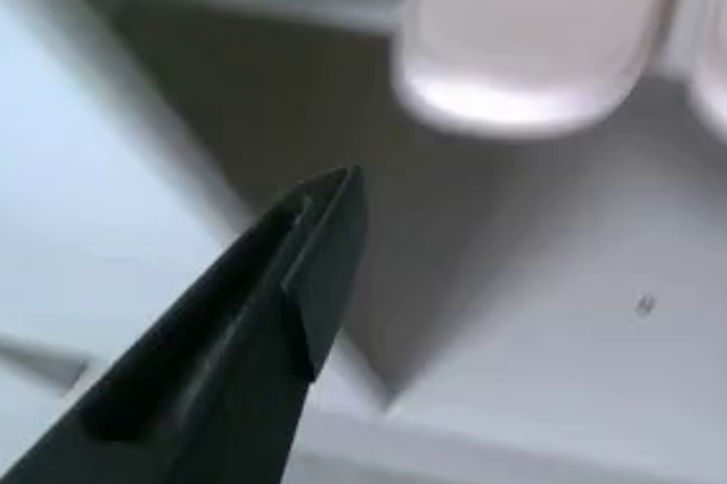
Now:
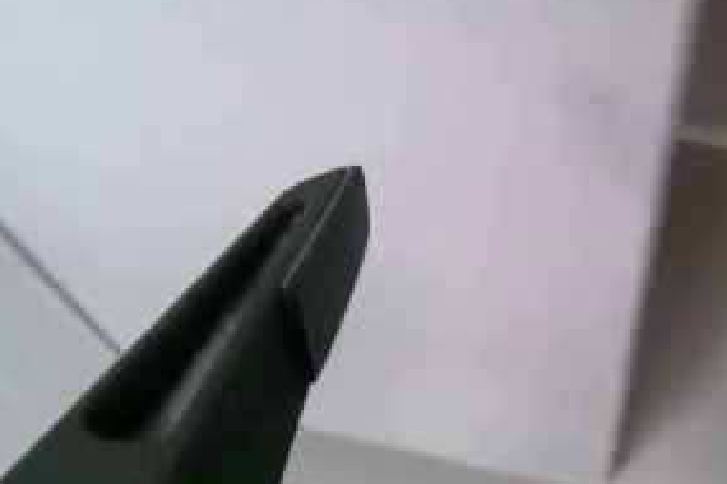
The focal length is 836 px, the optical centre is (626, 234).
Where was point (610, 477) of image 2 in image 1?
[385, 406]
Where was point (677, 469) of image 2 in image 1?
[466, 396]
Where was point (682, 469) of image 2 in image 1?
[472, 396]
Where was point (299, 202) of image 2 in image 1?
on the gripper
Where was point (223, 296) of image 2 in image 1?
on the gripper
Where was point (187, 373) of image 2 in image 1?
on the gripper
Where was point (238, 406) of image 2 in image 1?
on the gripper
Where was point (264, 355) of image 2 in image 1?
on the gripper
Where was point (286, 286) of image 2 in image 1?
on the gripper
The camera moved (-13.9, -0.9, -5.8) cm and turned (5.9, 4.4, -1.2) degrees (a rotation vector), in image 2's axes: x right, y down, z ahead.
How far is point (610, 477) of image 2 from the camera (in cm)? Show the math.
In image 1: (385, 406)
Lens distortion: small
Corrected for the turn = (385, 406) rotated by (-5.9, -4.4, 1.2) degrees = (301, 498)
Parallax in x = 301 - 610 = -309 px
Pixels from centre = 301 - 626 = -325 px
Depth = (focal length × move right - pixels from centre × move ahead) / parallax = (836 × (-13.9) - (-325) × (-5.8)) / (-309) = (-11620.4 - 1885) / (-309) = -13505.4 / (-309) = 43.7 cm
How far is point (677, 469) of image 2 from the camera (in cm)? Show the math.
In image 1: (466, 396)
Lens distortion: small
Corrected for the turn = (466, 396) rotated by (-5.9, -4.4, 1.2) degrees = (389, 487)
Parallax in x = 389 - 677 = -288 px
Pixels from centre = 389 - 626 = -237 px
Depth = (focal length × move right - pixels from centre × move ahead) / parallax = (836 × (-13.9) - (-237) × (-5.8)) / (-288) = (-11620.4 - 1374.6) / (-288) = -12995 / (-288) = 45.1 cm
